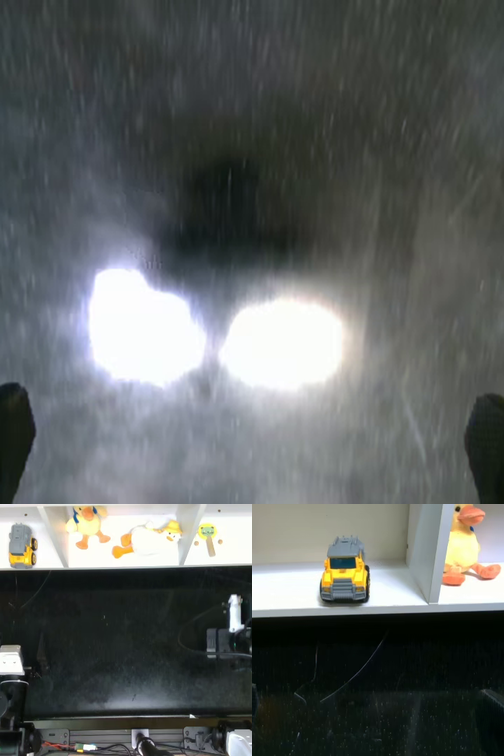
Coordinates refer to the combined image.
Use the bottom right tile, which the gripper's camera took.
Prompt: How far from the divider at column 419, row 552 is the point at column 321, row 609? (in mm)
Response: 166 mm

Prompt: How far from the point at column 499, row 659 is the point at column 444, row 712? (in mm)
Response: 141 mm

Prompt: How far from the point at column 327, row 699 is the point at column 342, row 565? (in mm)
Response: 170 mm

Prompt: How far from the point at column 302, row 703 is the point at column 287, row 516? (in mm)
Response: 324 mm

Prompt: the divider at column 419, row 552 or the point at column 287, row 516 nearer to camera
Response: The divider at column 419, row 552, it seems.

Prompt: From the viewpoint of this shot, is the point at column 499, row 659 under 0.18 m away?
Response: no

